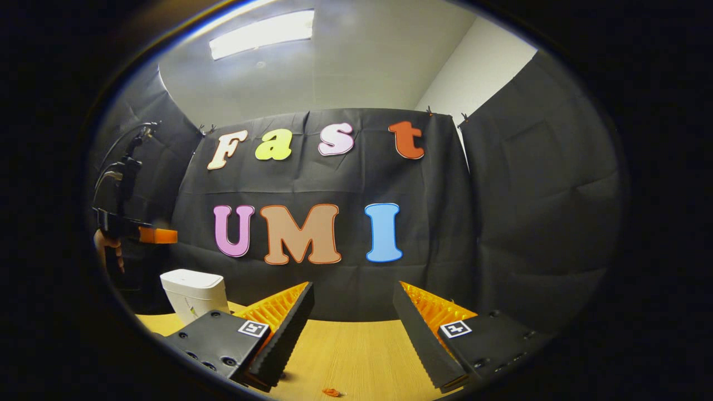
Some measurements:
Give the depth of point 259,105 relative to the camera. Report lengths in meters. Round it. Answer in a sentence.
=> Point 259,105 has a depth from the camera of 1.67 m.
Nearer to camera: point 396,244, or point 218,303? Answer in a sentence.
=> Point 396,244 and point 218,303 differ in depth, and the closer of them is point 218,303.
Give me the range from the camera to point 277,229. Report lengths in meters. Round it. Answer in a sentence.
=> The distance from the camera to point 277,229 is 0.77 m.
What depth does the camera see point 216,159 at in meters? Round it. Answer in a sentence.
=> Point 216,159 lies at roughly 0.83 m from the camera.
Tell me the distance between the camera and point 243,253. Report lengths in meters. Round it. Answer in a sentence.
=> Point 243,253 appears at a camera distance of 0.76 m.
Checking: how far is point 337,106 from my camera right now in meters? Round it. Answer in a sentence.
=> Looking through the camera, point 337,106 is about 1.91 m away.
